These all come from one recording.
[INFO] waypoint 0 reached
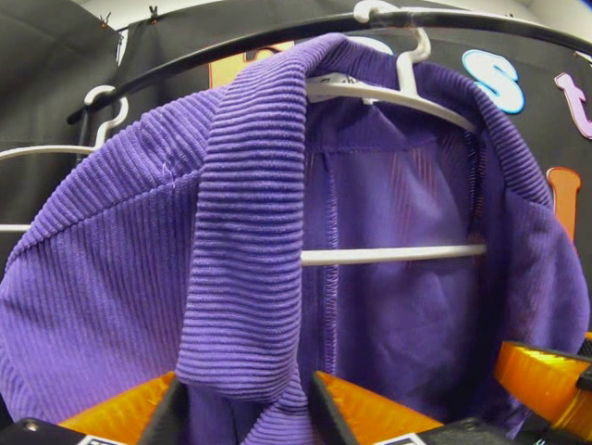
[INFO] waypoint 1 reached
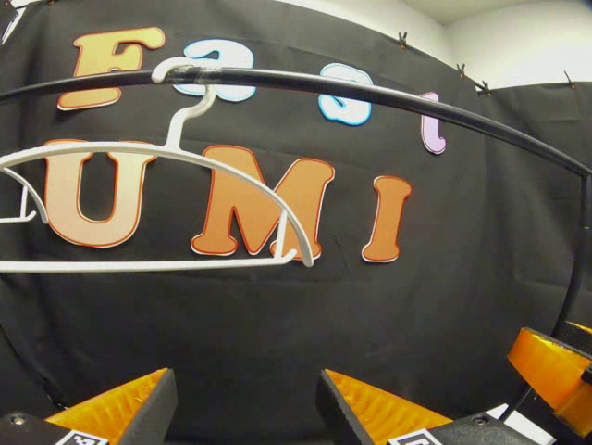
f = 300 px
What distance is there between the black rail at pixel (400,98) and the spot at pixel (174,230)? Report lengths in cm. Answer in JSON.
{"answer_cm": 63.9}

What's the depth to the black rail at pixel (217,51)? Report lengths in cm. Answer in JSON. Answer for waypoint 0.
{"answer_cm": 21.3}

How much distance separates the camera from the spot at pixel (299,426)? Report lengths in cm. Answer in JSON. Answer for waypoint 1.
{"answer_cm": 86.8}

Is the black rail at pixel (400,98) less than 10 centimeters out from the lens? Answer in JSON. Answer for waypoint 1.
{"answer": false}

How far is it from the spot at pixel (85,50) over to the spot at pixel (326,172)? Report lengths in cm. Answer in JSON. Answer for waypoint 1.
{"answer_cm": 85.5}

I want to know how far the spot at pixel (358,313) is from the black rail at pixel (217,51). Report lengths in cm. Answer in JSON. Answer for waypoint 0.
{"answer_cm": 26.1}

